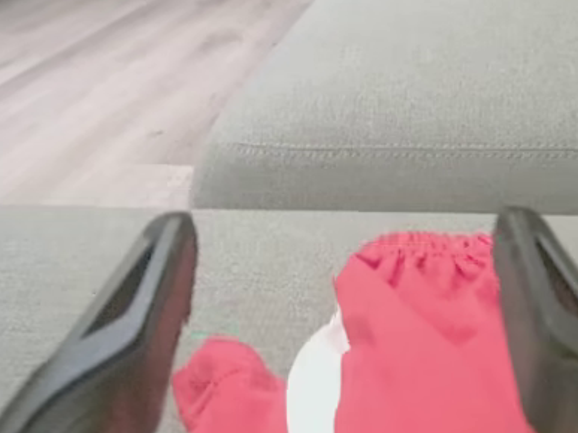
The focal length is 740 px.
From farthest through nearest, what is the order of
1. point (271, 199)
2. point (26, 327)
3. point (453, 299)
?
1. point (271, 199)
2. point (26, 327)
3. point (453, 299)

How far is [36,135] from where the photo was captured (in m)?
1.588

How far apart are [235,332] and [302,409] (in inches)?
4.47

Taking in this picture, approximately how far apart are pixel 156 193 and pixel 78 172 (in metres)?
0.199

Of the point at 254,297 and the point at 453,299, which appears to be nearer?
the point at 453,299

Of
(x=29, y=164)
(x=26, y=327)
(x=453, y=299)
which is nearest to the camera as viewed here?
(x=453, y=299)

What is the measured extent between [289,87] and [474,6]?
245 millimetres

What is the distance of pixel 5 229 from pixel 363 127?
0.282 m

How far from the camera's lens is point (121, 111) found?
167.0cm

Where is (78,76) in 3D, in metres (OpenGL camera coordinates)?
(-0.545, 0.364, -1.931)

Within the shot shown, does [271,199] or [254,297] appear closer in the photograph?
[254,297]

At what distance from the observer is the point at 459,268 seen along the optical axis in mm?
243

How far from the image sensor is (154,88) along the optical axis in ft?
5.840

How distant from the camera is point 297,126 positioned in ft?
1.980

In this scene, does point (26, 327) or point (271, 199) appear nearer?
point (26, 327)

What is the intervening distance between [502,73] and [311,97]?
16.3 cm

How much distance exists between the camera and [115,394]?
0.083 m

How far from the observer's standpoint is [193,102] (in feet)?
5.499

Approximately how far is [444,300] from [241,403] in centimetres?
6.9

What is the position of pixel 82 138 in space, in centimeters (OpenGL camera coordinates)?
(-42.5, 16.3, -154.5)

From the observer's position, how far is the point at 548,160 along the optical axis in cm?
53.6

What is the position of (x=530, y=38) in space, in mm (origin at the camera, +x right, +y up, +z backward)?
(222, 164, -655)

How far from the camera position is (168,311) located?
9.5 cm
